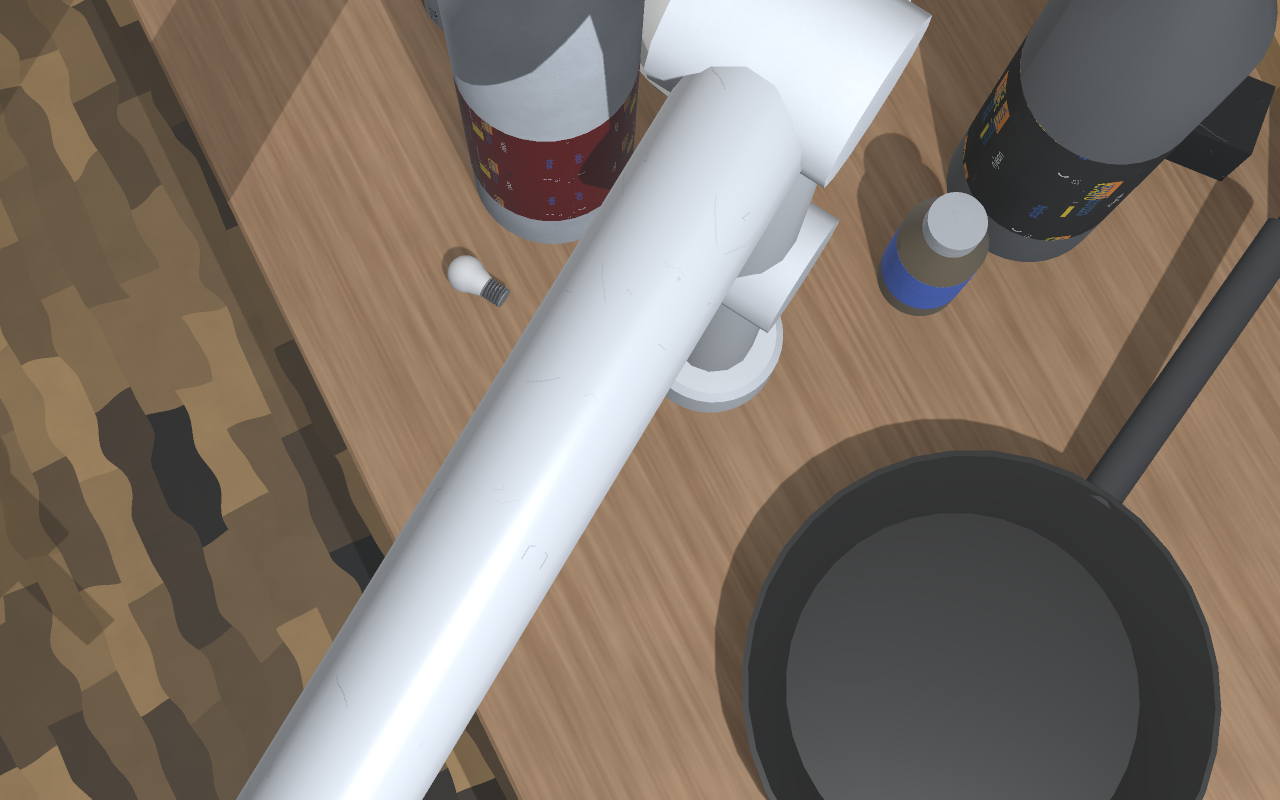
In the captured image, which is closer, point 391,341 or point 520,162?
point 520,162

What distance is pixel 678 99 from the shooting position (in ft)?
1.45

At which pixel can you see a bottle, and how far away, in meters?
(934,253), 0.795 meters

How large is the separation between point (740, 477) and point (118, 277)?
97.3 cm

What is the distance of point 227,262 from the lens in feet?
5.31

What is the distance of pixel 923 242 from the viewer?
0.80 metres

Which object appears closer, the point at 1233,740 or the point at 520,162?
the point at 520,162

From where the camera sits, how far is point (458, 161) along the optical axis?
88.3 centimetres

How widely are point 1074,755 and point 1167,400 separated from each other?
0.19 m

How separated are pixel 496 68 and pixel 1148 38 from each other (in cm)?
26.4

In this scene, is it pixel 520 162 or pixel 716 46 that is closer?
pixel 716 46

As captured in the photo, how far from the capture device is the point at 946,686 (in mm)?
828

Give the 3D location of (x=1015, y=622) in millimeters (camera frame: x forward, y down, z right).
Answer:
(836, 117, 198)

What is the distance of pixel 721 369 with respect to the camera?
82.4cm

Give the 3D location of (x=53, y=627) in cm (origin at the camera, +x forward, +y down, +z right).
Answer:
(153.7, 22.1, -56.9)

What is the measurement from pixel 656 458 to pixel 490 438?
428 mm

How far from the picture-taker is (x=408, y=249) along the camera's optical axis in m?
0.87

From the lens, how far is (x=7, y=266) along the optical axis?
1.61 m
